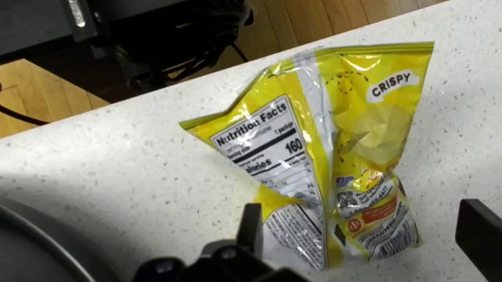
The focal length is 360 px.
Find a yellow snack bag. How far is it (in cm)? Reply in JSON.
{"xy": [326, 164], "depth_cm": 16.9}
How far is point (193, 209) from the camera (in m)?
0.241
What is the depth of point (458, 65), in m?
0.260
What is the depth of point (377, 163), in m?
0.185
